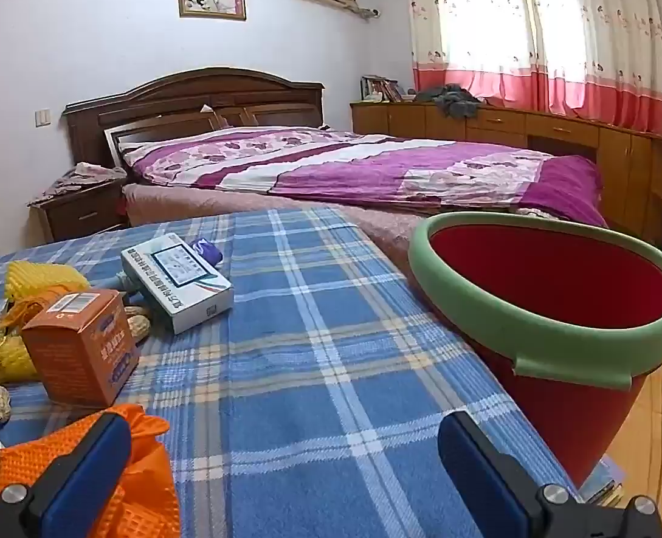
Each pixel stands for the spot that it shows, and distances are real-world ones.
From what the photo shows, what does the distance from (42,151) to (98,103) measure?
16.39 inches

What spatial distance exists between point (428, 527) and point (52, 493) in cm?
11.8

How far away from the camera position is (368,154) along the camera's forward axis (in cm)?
159.6

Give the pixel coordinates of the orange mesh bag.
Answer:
(124,531)

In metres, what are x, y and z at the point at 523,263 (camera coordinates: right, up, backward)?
(0.214, 0.011, -0.374)

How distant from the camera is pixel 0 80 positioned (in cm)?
119.1

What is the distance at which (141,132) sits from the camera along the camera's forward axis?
1.87m

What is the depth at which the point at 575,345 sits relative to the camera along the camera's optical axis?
0.17m

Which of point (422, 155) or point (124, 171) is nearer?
point (422, 155)

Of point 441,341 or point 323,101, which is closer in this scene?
point 441,341

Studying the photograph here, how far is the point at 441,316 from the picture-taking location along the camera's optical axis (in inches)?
9.44

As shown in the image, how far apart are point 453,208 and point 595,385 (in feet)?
2.10

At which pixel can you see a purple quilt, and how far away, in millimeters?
(343, 166), 1064 millimeters

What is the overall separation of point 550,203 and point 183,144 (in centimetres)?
184.9

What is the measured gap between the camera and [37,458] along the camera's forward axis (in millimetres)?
86

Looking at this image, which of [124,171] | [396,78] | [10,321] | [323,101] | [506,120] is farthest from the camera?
[396,78]

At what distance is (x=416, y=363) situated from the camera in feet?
0.64

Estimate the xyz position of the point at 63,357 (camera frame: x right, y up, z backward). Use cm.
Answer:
(-12.9, -4.0, -14.4)

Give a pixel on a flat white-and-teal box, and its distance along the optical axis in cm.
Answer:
(177,279), 24.3 cm

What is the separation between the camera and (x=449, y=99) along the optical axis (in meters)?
2.84
